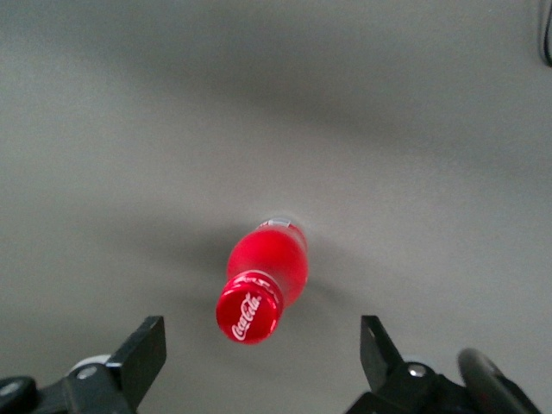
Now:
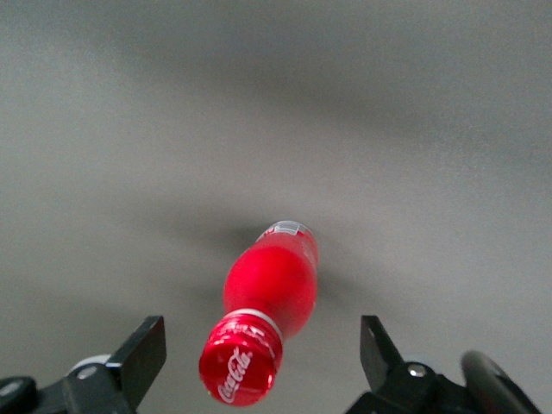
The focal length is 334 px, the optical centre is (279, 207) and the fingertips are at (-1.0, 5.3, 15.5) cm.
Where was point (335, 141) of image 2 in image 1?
[323, 145]
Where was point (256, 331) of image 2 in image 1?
[263, 282]
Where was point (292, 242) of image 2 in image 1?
[286, 230]
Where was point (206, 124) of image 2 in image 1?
[205, 129]
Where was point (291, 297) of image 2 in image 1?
[288, 269]
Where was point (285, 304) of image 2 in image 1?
[283, 273]
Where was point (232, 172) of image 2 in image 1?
[228, 174]
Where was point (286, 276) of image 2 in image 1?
[283, 252]
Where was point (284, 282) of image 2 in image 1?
[281, 256]
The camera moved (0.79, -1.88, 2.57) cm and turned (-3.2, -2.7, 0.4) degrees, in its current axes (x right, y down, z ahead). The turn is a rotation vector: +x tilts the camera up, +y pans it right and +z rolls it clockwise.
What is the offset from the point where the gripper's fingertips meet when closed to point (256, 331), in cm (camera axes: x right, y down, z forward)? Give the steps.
In image 1: (263, 282)
Lens distortion: small
Without the rotation = (263, 282) rotated by (3.2, 2.7, -0.4) degrees = (279, 263)
Shift in y = 263 - 331 = -68 px
Pixels from centre = 263 - 207 = 56 px
Depth = (focal length · move down - pixels from centre · move ahead) / shift = (334 · (-1.88) - 56 · 2.57) / (-68) = (-627.92 - 143.92) / (-68) = -771.84 / (-68) = 11.4 cm
Right of the camera = (x - centre x) · depth / focal length = (256 - 279) · 11.4 / 334 = -0.8 cm
Down from the camera = (y - centre y) · depth / focal length = (331 - 207) · 11.4 / 334 = 4.2 cm
Offset = (right, down, depth) - fingertips = (-0.8, 4.2, 11.4) - (-1.0, 5.3, 15.5) = (0.2, -1.1, -4.1) cm
Between the fingers? maybe
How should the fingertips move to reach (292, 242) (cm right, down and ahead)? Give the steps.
In image 1: (286, 230)
Lens distortion: small
Without the rotation = (286, 230) rotated by (3.2, 2.7, -0.4) degrees = (302, 211)
Shift in y = 211 - 242 = -31 px
Pixels from centre = 211 - 207 = 4 px
Depth = (focal length · move down - pixels from centre · move ahead) / shift = (334 · (-1.88) - 4 · 2.57) / (-31) = (-627.92 - 10.28) / (-31) = -638.2 / (-31) = 20.6 cm
Right of the camera = (x - centre x) · depth / focal length = (292 - 279) · 20.6 / 334 = 0.8 cm
Down from the camera = (y - centre y) · depth / focal length = (242 - 207) · 20.6 / 334 = 2.2 cm
Offset = (right, down, depth) - fingertips = (0.8, 2.2, 20.6) - (-1.0, 5.3, 15.5) = (1.8, -3.1, 5.1) cm
Between the fingers? no
